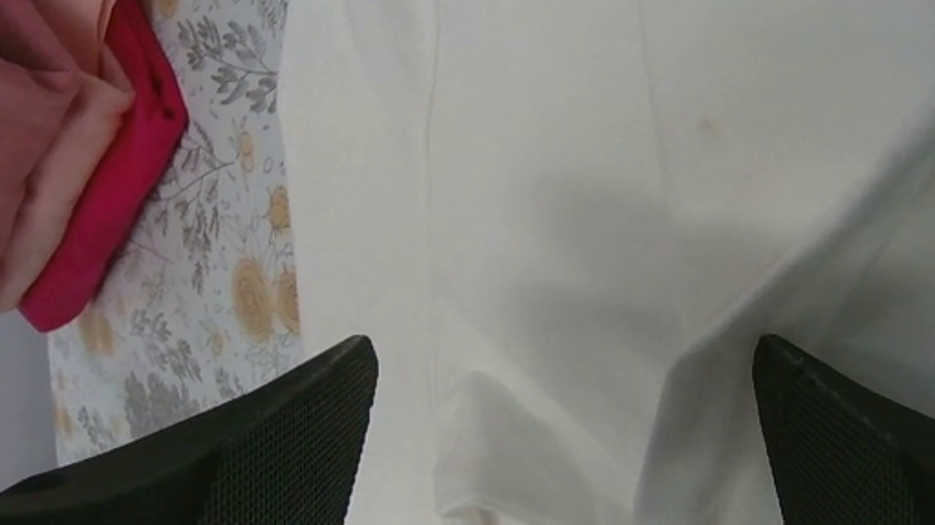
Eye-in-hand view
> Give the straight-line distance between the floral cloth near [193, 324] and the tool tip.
305 mm
